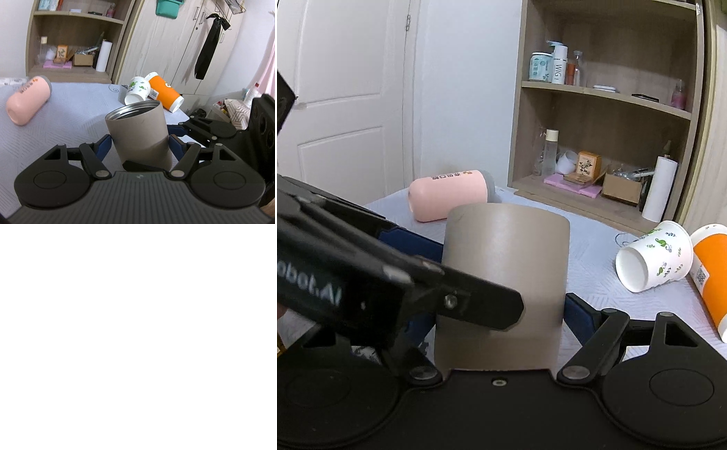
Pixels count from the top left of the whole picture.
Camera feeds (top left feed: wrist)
- Before I pick it up, is the taupe metal tumbler seen at (x=137, y=131) wider than 93mm?
- no
- Given the orange paper cup seen at (x=163, y=94) and the white printed paper cup seen at (x=137, y=91), return the one farther from the camera.
- the orange paper cup
- Need the farther of the taupe metal tumbler seen at (x=137, y=131) and the grey patterned tablecloth seen at (x=72, y=110) from the camera.
- the grey patterned tablecloth
